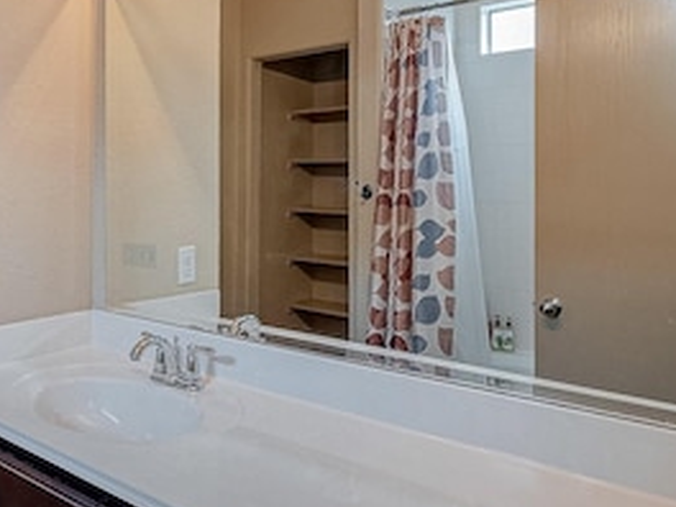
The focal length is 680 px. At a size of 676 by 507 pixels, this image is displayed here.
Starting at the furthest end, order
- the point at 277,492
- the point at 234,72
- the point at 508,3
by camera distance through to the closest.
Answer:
the point at 234,72, the point at 508,3, the point at 277,492

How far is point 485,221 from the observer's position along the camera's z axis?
54.0 inches

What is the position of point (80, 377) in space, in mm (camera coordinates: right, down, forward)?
(-617, 301, 1565)

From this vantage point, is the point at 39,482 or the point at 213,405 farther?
the point at 213,405

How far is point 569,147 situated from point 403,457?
606 mm

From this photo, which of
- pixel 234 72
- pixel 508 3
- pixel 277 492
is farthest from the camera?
pixel 234 72

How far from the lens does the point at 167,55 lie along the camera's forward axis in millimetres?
1735

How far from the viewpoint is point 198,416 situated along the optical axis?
57.0 inches

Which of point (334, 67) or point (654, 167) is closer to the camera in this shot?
point (654, 167)

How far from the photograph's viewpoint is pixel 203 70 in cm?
168

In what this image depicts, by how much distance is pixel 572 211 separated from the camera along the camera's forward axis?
1.31m

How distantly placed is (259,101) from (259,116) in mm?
37

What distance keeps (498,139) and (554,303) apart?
0.30 m

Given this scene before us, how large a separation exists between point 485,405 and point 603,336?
22 centimetres

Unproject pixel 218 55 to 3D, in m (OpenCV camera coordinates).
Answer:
(-0.30, -0.50, 1.64)

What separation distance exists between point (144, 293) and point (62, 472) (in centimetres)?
68

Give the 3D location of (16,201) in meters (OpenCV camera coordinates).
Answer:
(-0.83, -0.13, 1.61)

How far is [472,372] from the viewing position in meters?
1.33

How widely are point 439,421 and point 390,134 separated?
55 centimetres

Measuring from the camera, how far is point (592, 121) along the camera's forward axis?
127 cm

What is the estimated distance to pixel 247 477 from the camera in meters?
1.14

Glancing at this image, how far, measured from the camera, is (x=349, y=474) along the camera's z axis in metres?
1.22

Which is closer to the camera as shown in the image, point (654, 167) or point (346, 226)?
point (654, 167)
